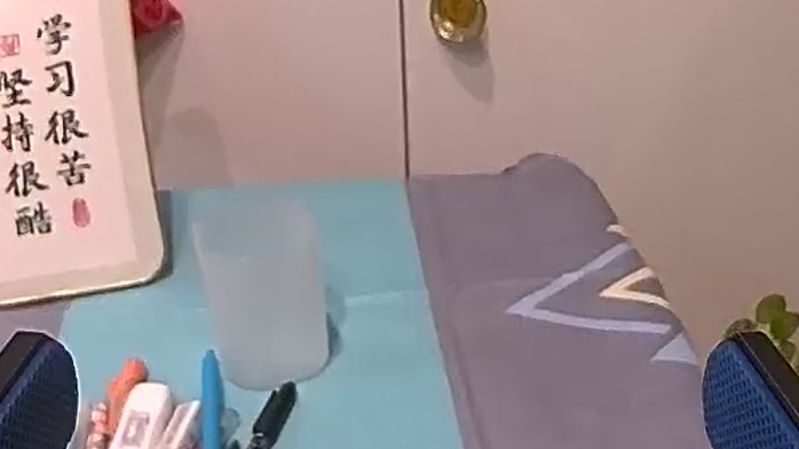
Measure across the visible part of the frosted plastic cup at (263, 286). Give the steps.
Physical size ≈ 6.9 cm
Edge pixels: (205, 299), (324, 274)
Size in pixels = √((324 - 205)² + (299 - 274)²) = 122 px
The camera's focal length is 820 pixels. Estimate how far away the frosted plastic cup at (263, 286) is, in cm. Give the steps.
Depth = focal length × physical size / size in pixels = 820 × 6.9 / 122 = 46.4 cm
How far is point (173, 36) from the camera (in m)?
0.855
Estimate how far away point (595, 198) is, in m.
0.672
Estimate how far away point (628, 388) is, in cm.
44.6
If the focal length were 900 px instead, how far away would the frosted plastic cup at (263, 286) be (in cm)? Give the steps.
Depth = focal length × physical size / size in pixels = 900 × 6.9 / 122 = 50.9 cm
